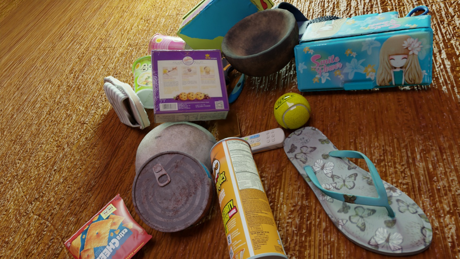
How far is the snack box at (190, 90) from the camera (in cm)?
65.8
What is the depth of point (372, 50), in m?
0.559
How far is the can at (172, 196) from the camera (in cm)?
54.9
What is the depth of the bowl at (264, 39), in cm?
69.5
